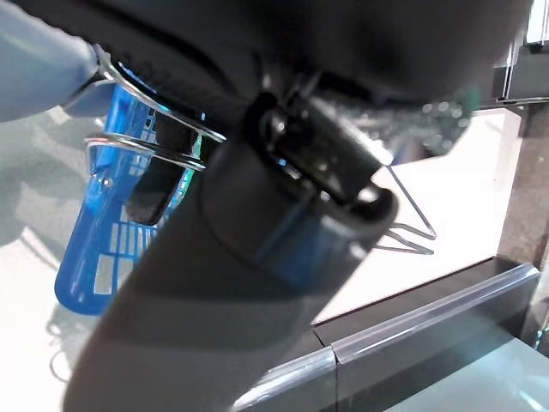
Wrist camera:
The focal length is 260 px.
Query: If I'm looking through this camera, how far away is point 453,288, in millimeters?
Result: I'd estimate 871 mm.
Query: If I'm looking through this camera, how far away is point 42,224, in millimeters?
Result: I'd estimate 465 mm.
Query: If I'm looking through this camera, how far away is point 405,251, in millimeters?
Result: I'd estimate 835 mm.
Query: If I'm looking through this camera, how far away is point 470,261, in millimeters?
Result: I'd estimate 987 mm.
Query: If I'm looking through this camera, how far away is point 467,396, in millimeters?
Result: I'd estimate 822 mm.
Query: If I'm looking through this camera, how far away is point 460,371, in millimeters?
Result: I'd estimate 903 mm.
Query: More than 300 mm between the camera and point 13,132? (Y/N)
Result: Y
